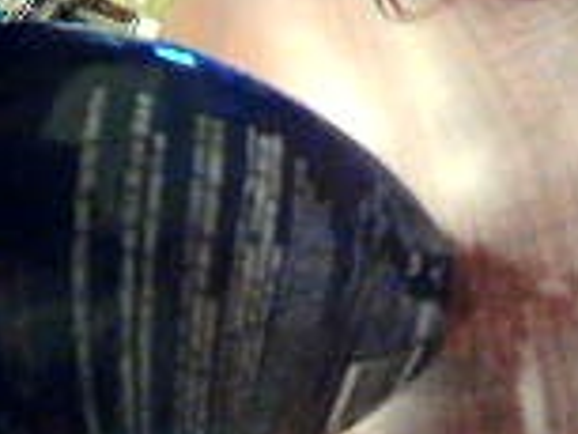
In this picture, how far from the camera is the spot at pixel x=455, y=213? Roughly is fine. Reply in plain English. About 12 cm from the camera.
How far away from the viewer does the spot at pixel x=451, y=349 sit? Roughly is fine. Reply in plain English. Roughly 11 cm.
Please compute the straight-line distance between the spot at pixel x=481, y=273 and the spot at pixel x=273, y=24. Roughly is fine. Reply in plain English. Around 24 cm, point to point.
